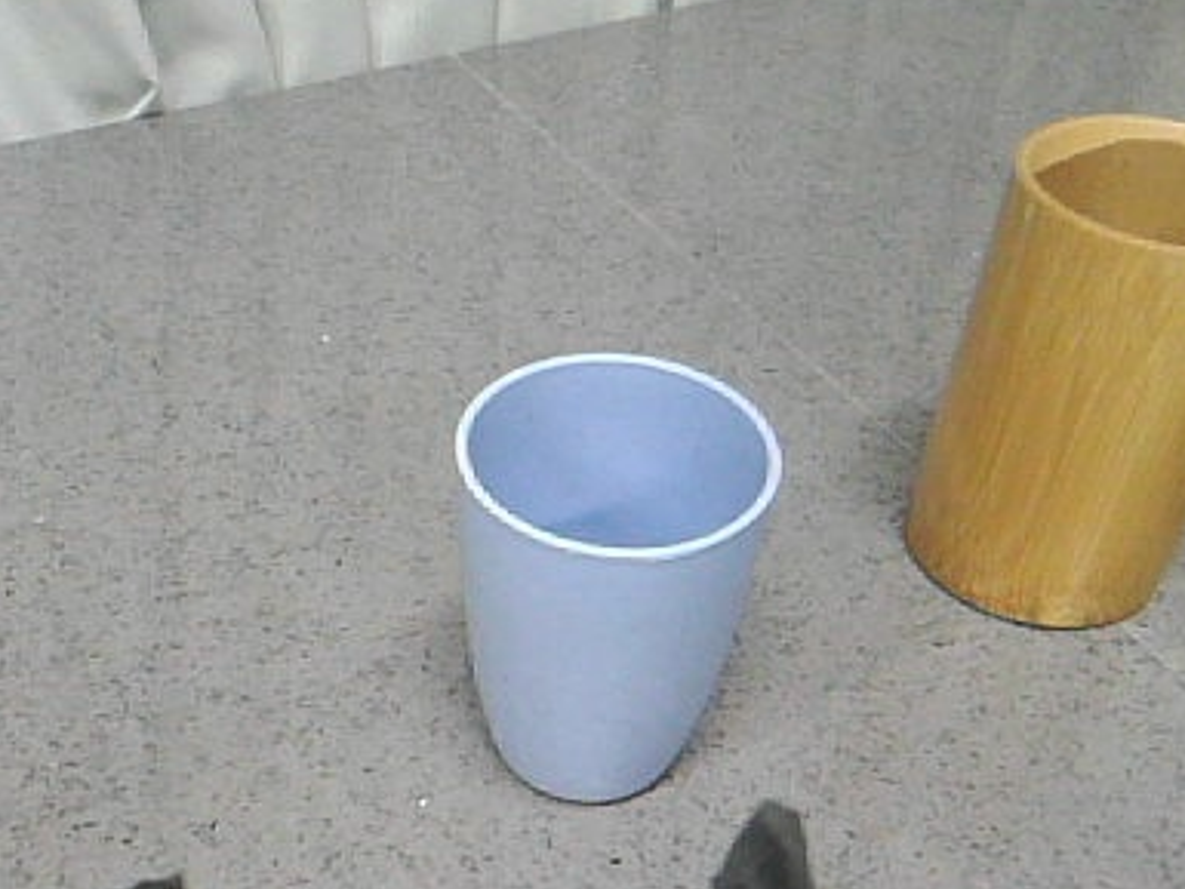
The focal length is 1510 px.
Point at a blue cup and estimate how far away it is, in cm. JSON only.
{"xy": [623, 475], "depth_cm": 41.0}
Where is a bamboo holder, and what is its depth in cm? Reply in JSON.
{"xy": [1115, 336], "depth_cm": 40.5}
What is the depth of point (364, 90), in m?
0.731
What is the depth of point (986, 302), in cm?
43.6
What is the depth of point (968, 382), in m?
0.451
